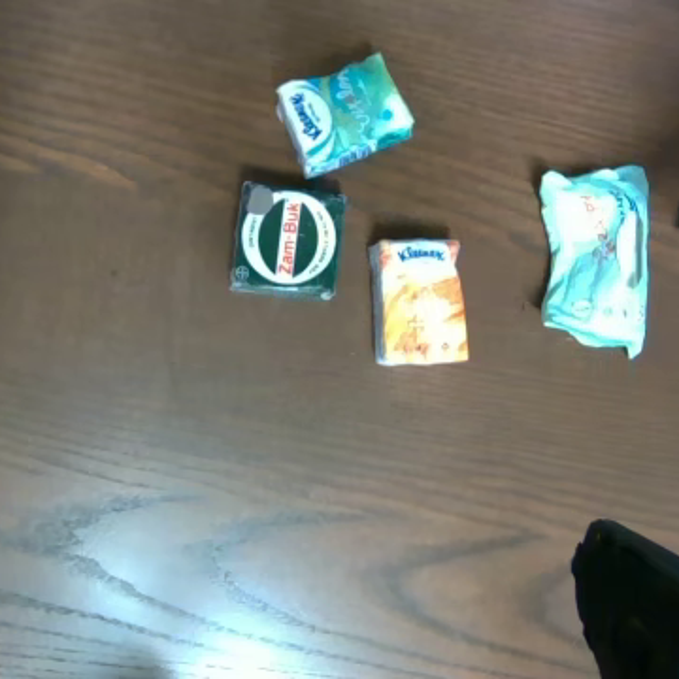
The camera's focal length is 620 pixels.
- If the image is rotated 180 degrees, which side of the pale green wipes packet at (342, 112) does the teal wipes pack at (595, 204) end up on: right or left?
= left
- Sweeping your gaze from the left side of the picture, which of the pale green wipes packet at (342, 112) or the teal wipes pack would you notice later?
= the teal wipes pack
